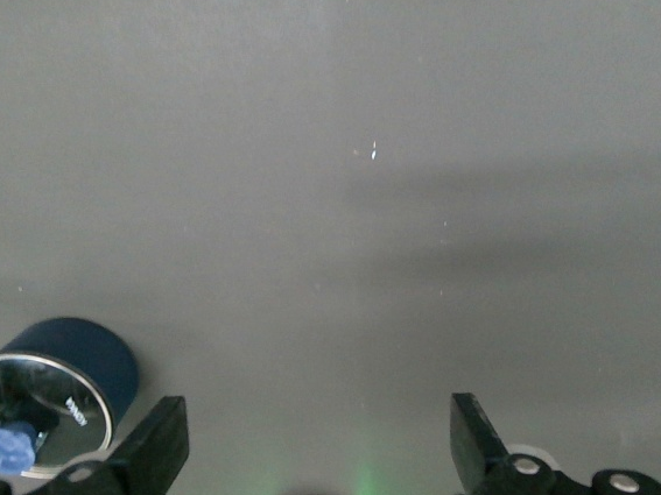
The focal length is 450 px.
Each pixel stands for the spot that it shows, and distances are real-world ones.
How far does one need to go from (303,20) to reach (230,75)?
0.088 meters

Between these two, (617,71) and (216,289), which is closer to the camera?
(617,71)

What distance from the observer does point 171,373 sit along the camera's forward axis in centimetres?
58.2

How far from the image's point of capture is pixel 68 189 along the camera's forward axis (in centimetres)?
49.7

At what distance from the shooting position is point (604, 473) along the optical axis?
0.327 feet

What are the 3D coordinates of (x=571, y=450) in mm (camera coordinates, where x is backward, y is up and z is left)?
(-608, -283, -337)

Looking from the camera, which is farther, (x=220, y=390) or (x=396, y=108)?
(x=220, y=390)

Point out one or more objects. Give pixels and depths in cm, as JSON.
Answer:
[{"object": "dark-blue steel-lined cup", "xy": [60, 376], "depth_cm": 48.7}]

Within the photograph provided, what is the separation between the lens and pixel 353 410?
0.594m

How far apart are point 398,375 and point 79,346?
1.236 ft

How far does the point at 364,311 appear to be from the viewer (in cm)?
54.0

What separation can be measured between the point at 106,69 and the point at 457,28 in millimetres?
344

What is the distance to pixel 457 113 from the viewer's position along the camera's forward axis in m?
0.455

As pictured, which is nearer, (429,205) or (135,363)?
(429,205)

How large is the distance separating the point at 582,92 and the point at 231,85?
351 millimetres

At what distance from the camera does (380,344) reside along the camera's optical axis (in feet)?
1.824

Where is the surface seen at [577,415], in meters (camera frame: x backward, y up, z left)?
(-0.587, -0.226, -0.332)

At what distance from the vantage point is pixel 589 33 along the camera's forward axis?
0.423 m
